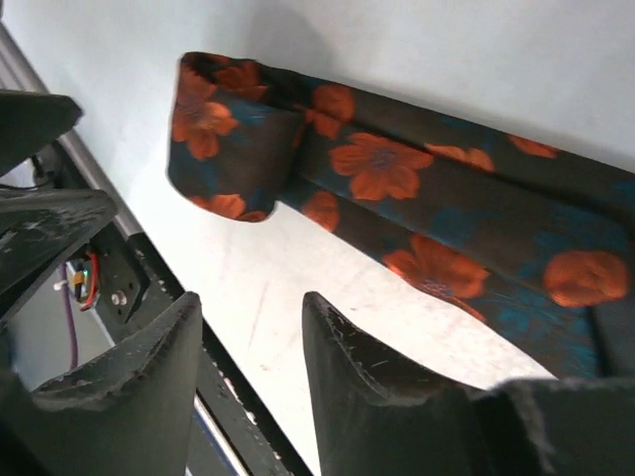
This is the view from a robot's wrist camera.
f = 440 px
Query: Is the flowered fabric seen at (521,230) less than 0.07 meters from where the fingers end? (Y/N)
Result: N.
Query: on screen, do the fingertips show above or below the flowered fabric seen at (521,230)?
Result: Below.
